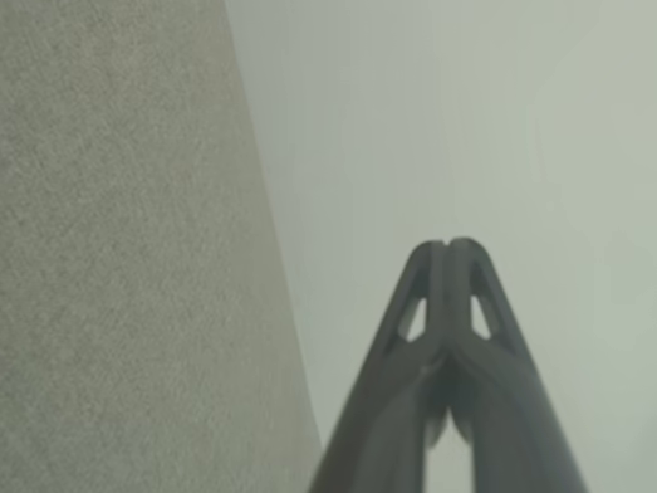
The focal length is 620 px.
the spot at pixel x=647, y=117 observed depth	0.58 m
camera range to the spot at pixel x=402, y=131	0.65 m
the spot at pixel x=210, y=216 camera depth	0.33 m
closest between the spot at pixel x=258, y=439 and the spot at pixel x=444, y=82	the spot at pixel x=258, y=439
